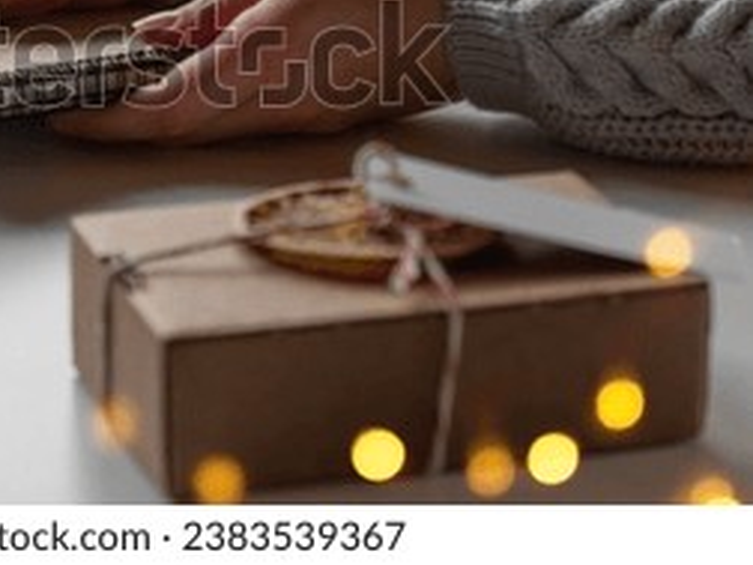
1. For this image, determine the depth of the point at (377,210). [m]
About 1.16 m
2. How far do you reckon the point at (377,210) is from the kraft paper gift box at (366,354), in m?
About 0.06 m
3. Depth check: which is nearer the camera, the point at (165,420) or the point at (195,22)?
The point at (165,420)
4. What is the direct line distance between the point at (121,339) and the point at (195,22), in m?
About 0.32 m
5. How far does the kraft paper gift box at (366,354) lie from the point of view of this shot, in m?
About 1.11 m
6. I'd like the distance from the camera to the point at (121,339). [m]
About 1.14 m
